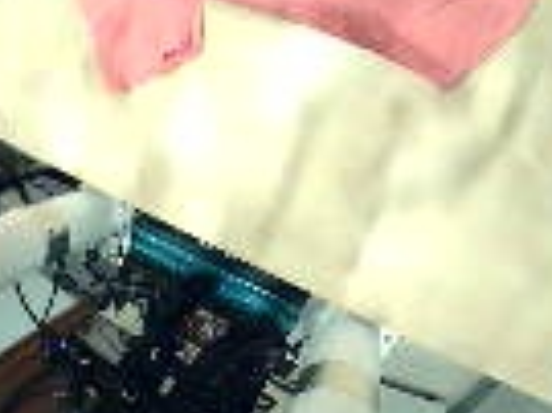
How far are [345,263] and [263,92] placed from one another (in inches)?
8.54

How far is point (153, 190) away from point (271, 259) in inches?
7.65

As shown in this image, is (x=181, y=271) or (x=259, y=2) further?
(x=181, y=271)

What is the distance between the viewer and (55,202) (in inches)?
15.62

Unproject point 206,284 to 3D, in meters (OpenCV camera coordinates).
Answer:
(-0.113, 0.130, 0.493)

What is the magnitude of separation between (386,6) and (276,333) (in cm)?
45.4

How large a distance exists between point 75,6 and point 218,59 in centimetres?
27.8

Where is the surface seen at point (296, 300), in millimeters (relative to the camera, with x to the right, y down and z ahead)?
(33, 139, 451)

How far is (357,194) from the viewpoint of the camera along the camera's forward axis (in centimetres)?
33.8

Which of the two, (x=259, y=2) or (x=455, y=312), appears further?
(x=455, y=312)

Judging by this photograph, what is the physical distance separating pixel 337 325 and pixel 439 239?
157 mm

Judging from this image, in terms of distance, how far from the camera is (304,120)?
333 millimetres

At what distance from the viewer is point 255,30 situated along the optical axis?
318 mm

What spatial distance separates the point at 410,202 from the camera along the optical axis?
12.76 inches

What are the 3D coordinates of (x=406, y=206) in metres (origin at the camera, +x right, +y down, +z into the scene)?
(0.140, -0.001, 0.326)

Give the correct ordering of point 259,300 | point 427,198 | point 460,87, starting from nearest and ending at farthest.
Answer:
point 460,87
point 427,198
point 259,300

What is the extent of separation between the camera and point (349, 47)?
29.9cm

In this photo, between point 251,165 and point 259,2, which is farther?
point 251,165

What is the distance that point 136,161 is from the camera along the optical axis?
412 millimetres

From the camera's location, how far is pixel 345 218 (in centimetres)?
35.0

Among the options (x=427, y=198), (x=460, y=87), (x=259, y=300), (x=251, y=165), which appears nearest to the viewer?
(x=460, y=87)

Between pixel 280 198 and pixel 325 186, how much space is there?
0.055m

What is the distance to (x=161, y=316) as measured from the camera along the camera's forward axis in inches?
17.72
